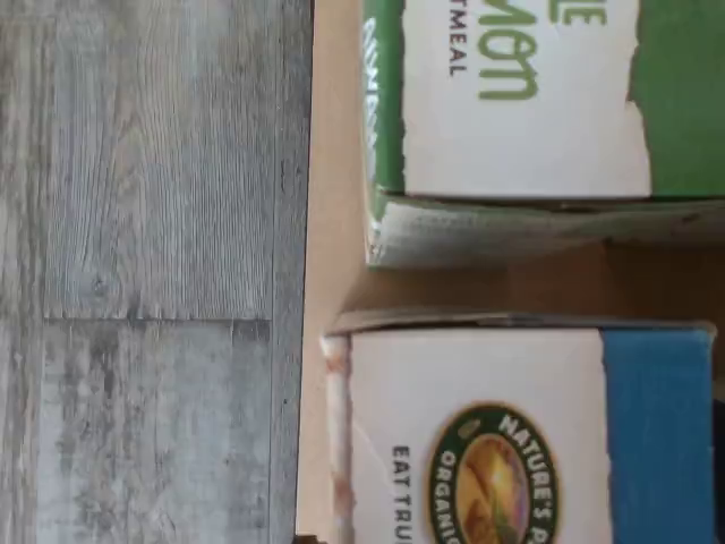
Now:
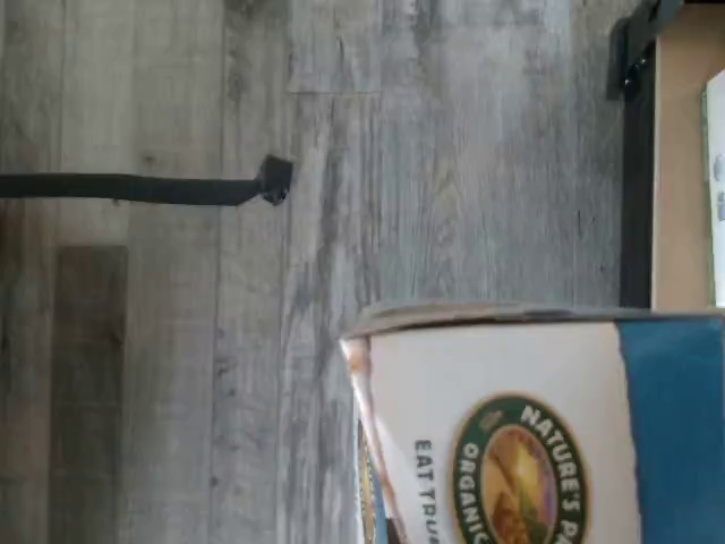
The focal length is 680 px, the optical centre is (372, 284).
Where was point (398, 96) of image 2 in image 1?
[75, 23]
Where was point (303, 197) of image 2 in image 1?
out of view
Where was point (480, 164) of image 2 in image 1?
[170, 104]
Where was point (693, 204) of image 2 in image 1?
[350, 140]
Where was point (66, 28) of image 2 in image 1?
out of view
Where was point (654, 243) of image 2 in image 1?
[307, 187]
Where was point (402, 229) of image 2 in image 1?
[76, 180]
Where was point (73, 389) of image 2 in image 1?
out of view
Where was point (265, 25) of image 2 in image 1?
out of view
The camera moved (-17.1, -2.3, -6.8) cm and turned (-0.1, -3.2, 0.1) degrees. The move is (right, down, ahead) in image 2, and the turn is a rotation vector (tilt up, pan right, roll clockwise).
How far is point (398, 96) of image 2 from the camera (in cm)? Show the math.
In image 1: (75, 23)
Lens distortion: small
Without the rotation = (75, 23) rotated by (0.1, 3.2, -0.1) degrees = (119, 28)
Parallax in x = 119 - 398 = -279 px
Pixels from centre = 119 - 372 = -253 px
Depth = (focal length * move right - pixels from centre * move ahead) / parallax = (680 * (-17.1) - (-253) * (-6.8)) / (-279) = (-11628 - 1720.4) / (-279) = -13348.4 / (-279) = 47.8 cm
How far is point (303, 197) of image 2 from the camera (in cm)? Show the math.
In image 1: out of view, so can't triangulate
Depth by eye: about 48.7 cm
